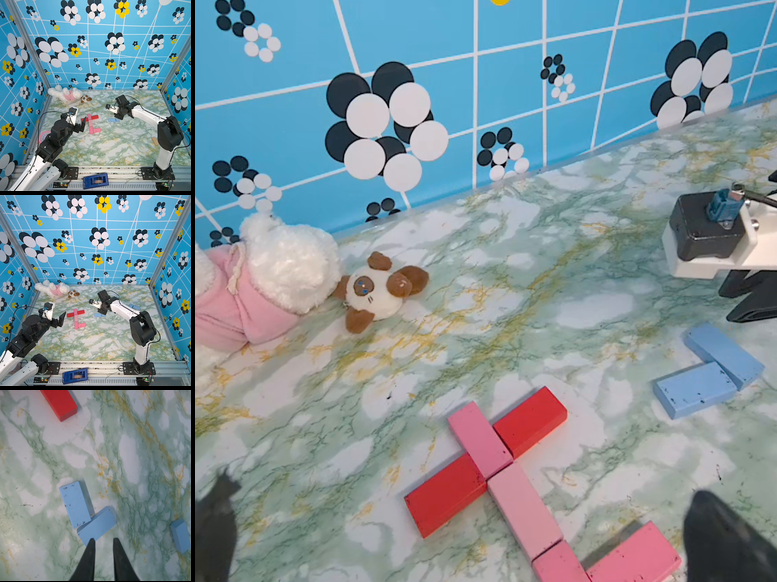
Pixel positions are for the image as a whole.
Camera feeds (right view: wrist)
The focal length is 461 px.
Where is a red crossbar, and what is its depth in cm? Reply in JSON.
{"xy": [529, 419], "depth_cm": 40.7}
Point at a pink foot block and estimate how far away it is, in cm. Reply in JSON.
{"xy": [633, 567], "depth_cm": 31.9}
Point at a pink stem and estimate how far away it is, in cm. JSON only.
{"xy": [526, 508], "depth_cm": 35.3}
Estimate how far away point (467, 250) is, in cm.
58.8
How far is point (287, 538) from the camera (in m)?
0.371
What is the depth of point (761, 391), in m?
0.410
